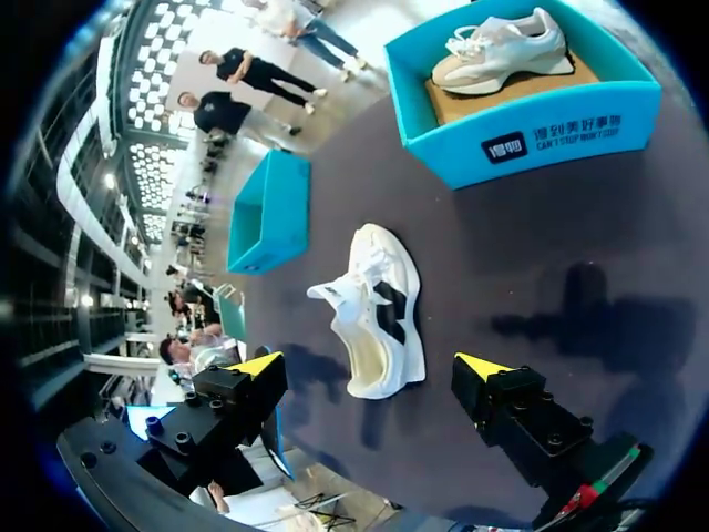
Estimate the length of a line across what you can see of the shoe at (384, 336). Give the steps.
Real size ~ 23.6 cm
Endpoints: (350, 254), (405, 385)
Size in pixels = sqrt((405 - 350)**2 + (385 - 254)**2) = 142 px
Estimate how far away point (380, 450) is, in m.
0.39
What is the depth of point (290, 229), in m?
0.58
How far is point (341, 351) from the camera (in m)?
0.49
